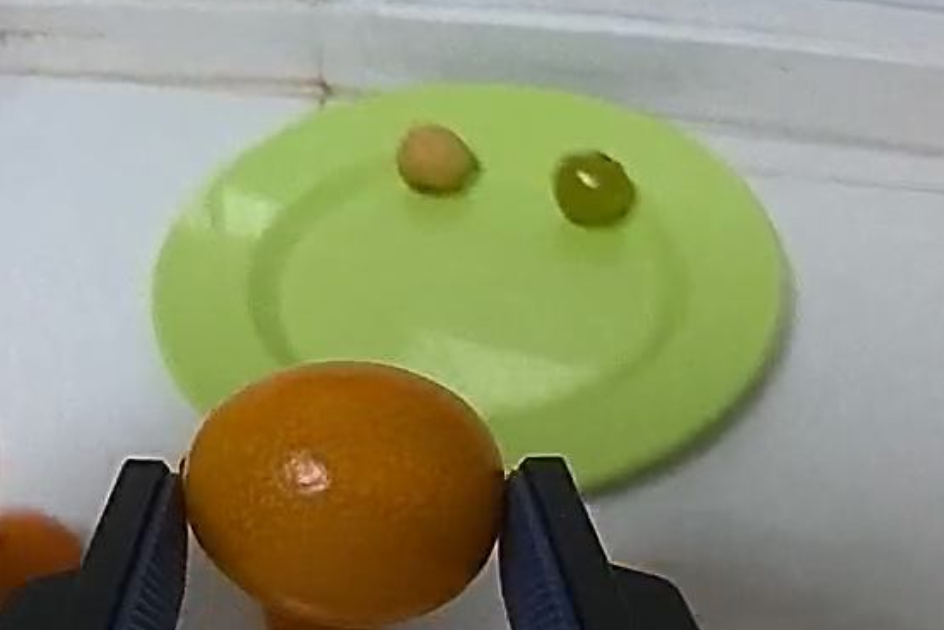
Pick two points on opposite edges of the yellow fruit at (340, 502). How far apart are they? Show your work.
Real size: about 3.0 cm
Edge pixels: (333, 627), (349, 364)
Apparent size = sqrt((349 - 333)^2 + (627 - 364)^2) = 263 px
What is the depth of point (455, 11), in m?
0.46
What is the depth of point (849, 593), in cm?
25.4
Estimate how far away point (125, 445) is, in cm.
33.1
